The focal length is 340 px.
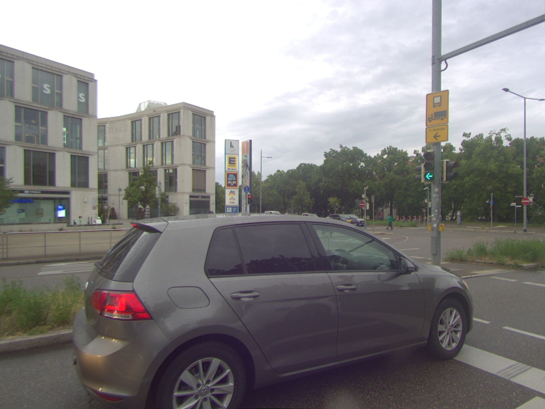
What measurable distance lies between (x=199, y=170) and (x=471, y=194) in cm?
4127

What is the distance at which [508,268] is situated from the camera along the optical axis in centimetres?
902

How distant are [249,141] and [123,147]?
26.7m

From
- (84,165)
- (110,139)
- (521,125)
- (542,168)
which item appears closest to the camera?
(521,125)

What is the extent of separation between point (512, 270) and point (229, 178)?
32.9 meters

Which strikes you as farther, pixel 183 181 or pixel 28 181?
pixel 183 181

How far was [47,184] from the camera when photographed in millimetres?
34238

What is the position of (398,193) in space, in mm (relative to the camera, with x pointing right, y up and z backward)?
(21073, 1810, -56275)

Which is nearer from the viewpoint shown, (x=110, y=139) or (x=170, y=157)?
(x=170, y=157)

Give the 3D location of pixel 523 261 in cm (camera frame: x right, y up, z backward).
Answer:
(730, -161, -973)

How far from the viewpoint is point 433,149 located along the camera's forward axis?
55.4 m

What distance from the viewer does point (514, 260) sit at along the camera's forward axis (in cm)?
971

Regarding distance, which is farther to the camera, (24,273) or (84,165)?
(84,165)

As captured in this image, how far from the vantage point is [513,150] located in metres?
53.4

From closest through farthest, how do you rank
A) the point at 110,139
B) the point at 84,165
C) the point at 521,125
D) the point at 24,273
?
1. the point at 24,273
2. the point at 521,125
3. the point at 84,165
4. the point at 110,139

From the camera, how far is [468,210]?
165 feet

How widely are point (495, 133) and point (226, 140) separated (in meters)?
39.0

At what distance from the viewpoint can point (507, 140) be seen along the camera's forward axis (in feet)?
178

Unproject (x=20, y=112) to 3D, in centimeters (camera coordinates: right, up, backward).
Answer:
(-2447, 858, -3277)

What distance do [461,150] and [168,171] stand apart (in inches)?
2002

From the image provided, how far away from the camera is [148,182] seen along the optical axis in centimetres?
2147

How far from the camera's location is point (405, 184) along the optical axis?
5840 centimetres

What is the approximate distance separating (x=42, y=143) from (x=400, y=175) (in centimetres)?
5098
